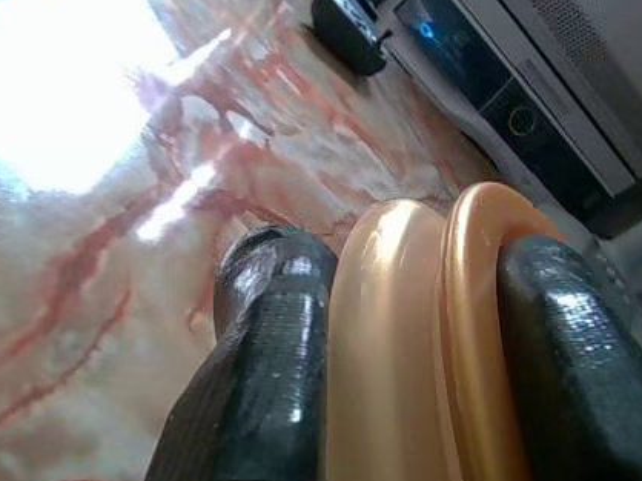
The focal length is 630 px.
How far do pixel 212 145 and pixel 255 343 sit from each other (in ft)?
0.88

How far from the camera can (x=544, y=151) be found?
39.89 inches

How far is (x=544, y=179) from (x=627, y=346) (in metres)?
1.05

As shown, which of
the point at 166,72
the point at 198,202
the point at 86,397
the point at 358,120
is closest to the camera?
the point at 86,397

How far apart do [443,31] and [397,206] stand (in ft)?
2.93

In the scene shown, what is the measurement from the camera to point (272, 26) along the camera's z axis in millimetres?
516

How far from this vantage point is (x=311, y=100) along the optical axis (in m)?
0.48

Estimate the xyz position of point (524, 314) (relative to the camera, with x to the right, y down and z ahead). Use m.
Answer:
(0.024, 0.009, 0.073)

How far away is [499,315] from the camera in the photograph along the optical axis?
0.08m

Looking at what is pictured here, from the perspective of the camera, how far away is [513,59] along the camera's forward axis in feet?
3.05

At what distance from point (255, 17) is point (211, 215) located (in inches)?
10.56

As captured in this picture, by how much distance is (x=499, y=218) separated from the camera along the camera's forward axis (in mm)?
96

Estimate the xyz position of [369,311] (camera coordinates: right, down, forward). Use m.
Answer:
(0.006, 0.009, 0.078)

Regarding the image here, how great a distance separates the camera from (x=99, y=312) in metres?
0.21

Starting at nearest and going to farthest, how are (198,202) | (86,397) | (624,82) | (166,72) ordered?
(86,397)
(198,202)
(166,72)
(624,82)

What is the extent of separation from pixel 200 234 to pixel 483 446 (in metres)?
0.22

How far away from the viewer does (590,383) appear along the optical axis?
0.06 m

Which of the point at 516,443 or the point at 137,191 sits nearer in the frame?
the point at 516,443

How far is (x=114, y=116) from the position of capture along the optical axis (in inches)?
10.96

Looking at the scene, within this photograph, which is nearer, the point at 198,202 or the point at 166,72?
the point at 198,202

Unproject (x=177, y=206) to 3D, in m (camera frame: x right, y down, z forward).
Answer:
(-0.061, -0.014, 0.272)

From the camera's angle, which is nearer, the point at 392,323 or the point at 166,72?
the point at 392,323
